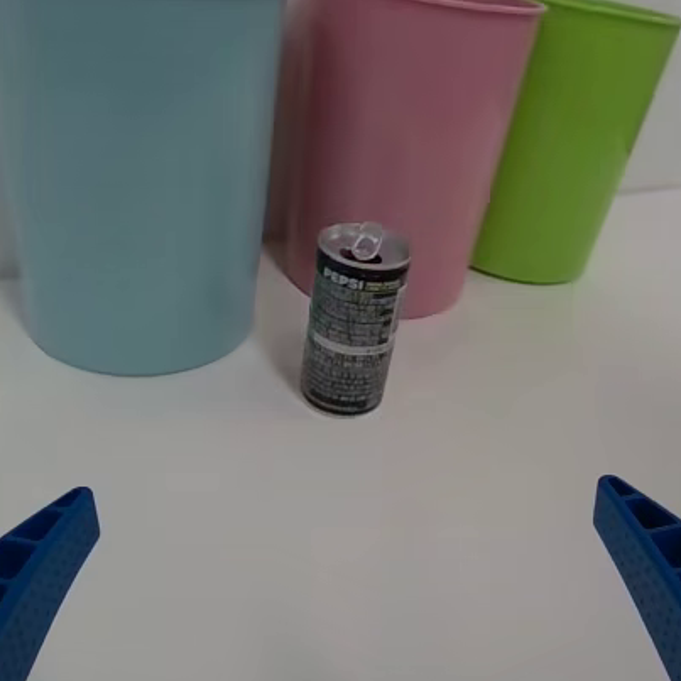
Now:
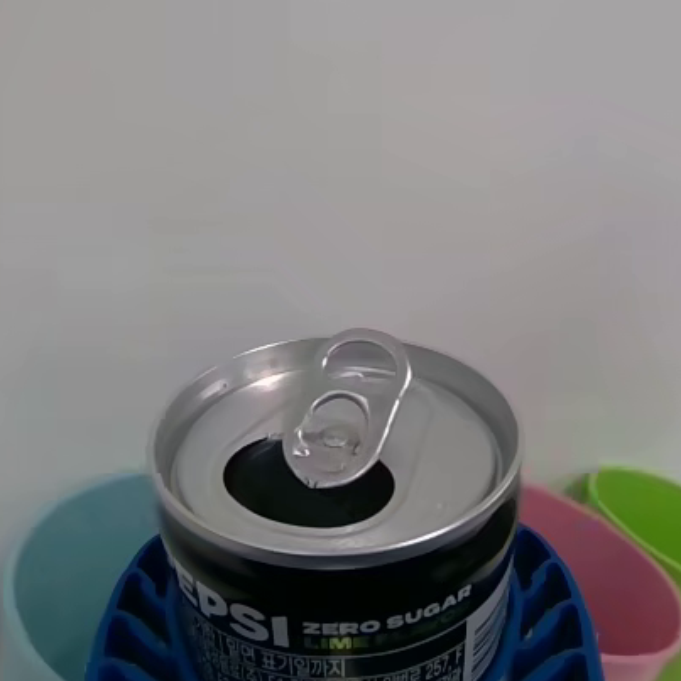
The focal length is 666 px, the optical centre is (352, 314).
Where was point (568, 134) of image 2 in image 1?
out of view
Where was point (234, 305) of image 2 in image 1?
out of view
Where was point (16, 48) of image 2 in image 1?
out of view
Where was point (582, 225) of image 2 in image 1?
out of view
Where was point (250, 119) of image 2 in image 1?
out of view
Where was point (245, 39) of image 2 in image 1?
out of view
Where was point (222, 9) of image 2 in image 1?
out of view
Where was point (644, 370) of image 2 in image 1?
out of view
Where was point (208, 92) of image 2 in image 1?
out of view
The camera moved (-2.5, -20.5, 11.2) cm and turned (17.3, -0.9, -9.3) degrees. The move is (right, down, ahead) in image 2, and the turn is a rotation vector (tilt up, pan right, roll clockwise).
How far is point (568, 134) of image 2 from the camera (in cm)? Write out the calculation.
Same point in image 1: out of view, so can't triangulate
Estimated depth ≈ 38.4 cm
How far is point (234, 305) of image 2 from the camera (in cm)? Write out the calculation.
Same point in image 1: out of view, so can't triangulate
Estimated depth ≈ 33.2 cm
